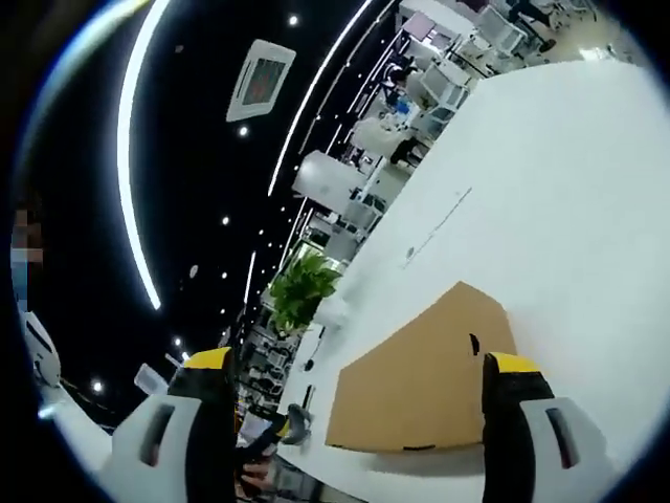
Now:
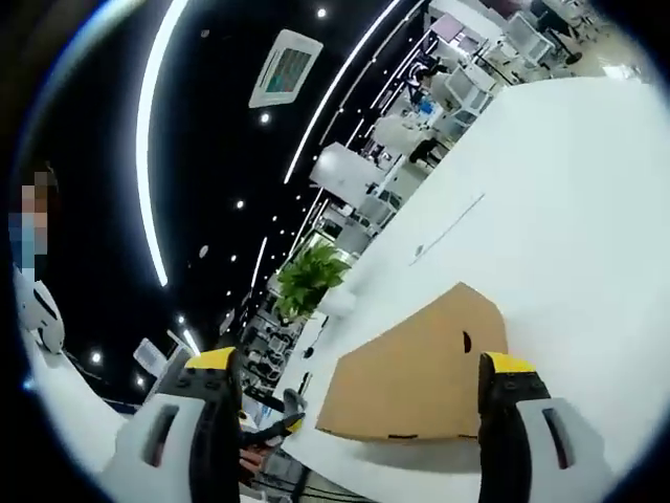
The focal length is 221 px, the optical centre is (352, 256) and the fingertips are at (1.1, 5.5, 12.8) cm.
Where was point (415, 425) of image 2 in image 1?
[423, 431]
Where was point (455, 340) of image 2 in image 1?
[461, 342]
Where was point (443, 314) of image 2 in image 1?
[446, 316]
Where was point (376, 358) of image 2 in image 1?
[379, 368]
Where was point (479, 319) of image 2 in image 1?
[484, 318]
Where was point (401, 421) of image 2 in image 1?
[410, 428]
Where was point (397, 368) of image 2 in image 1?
[402, 377]
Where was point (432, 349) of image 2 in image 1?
[437, 355]
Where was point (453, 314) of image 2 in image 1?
[457, 315]
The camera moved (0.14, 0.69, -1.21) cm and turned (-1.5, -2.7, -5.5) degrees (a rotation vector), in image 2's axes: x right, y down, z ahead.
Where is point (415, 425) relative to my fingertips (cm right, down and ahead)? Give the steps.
Match in image 1: (423, 431)
Lens distortion: too large to triangulate
Depth ≈ 13.6 cm
Right of the camera ≈ 5.1 cm
Down from the camera ≈ 13.8 cm
From the fingertips = (right, down, depth) − fingertips = (5.1, 13.8, 13.6) − (1.1, 5.5, 12.8) = (4.0, 8.3, 0.8) cm
Would the fingertips close on that exact spot? no
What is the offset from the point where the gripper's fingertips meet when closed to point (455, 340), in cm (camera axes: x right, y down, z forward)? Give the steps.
Match in image 1: (461, 342)
Lens distortion: too large to triangulate
Depth ≈ 16.8 cm
Right of the camera ≈ 9.0 cm
Down from the camera ≈ 7.3 cm
From the fingertips = (right, down, depth) − fingertips = (9.0, 7.3, 16.8) − (1.1, 5.5, 12.8) = (7.9, 1.8, 4.0) cm
Would the fingertips close on that exact spot? no
